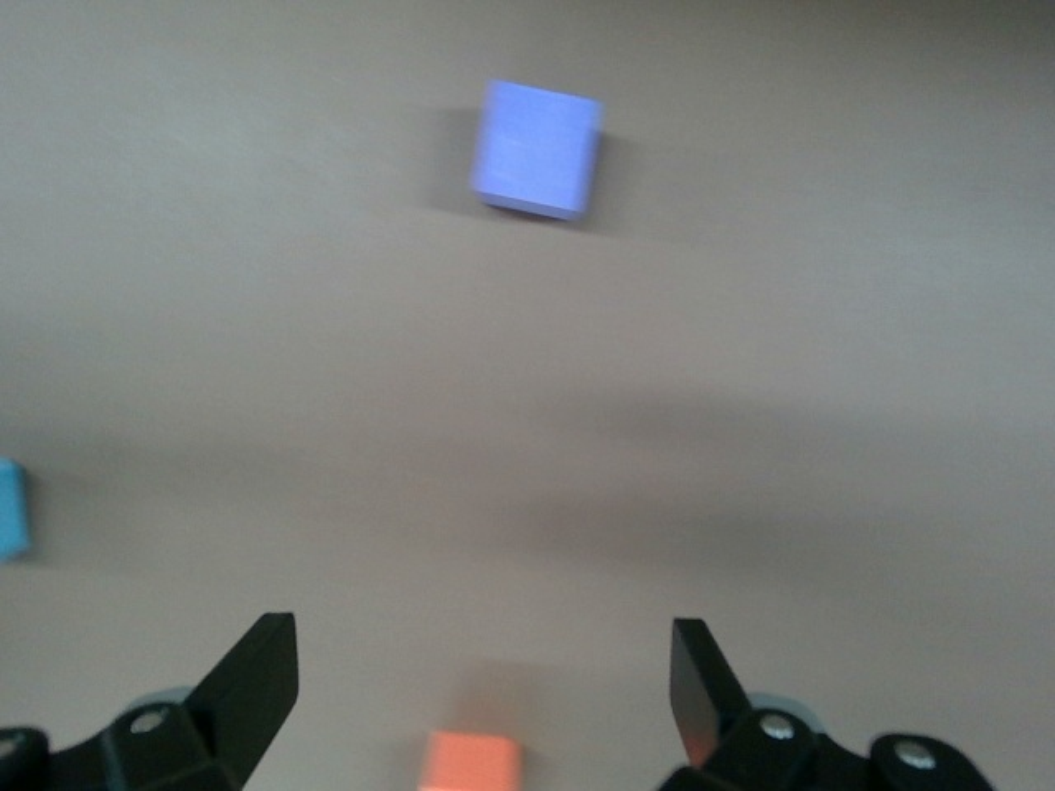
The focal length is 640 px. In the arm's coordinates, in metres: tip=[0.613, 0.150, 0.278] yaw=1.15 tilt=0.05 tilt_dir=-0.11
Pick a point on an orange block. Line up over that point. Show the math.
Orange block: pixel (467, 762)
Where the gripper would land: (506, 419)
Gap right in the image ≈ -0.034 m
Gap up in the image ≈ -0.253 m
Image right, in the arm's axes = (cos(yaw), sin(yaw)) = (cos(1.15), sin(1.15)) = (0.408, 0.913)
Image up, in the arm's axes = (-sin(yaw), cos(yaw)) = (-0.913, 0.408)
Move = gap right · image right + gap up · image up = -0.034 · (0.408, 0.913) + (-0.253) · (-0.913, 0.408) = (0.217, -0.134) m
Goal = tip + move = (0.613, 0.150) + (0.217, -0.134) = (0.830, 0.016) m
Length of the move = √(0.217² + (-0.134)²) = 0.255 m
Lined up already (within 0.02 m)? 0.255 ≥ 0.02, so no
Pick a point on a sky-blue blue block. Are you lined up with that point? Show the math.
Sky-blue blue block: pixel (536, 147)
Where the gripper would land: (506, 419)
Gap right in the image ≈ 0.022 m
Gap up in the image ≈ 0.166 m
Image right, in the arm's axes = (cos(yaw), sin(yaw)) = (cos(1.15), sin(1.15)) = (0.408, 0.913)
Image up, in the arm's axes = (-sin(yaw), cos(yaw)) = (-0.913, 0.408)
Move = gap right · image right + gap up · image up = 0.022 · (0.408, 0.913) + 0.166 · (-0.913, 0.408) = (-0.143, 0.088) m
Goal = tip + move = (0.613, 0.150) + (-0.143, 0.088) = (0.470, 0.238) m
Length of the move = √((-0.143)² + 0.088²) = 0.168 m
Lined up (within 0.02 m)? 0.168 ≥ 0.02, so no
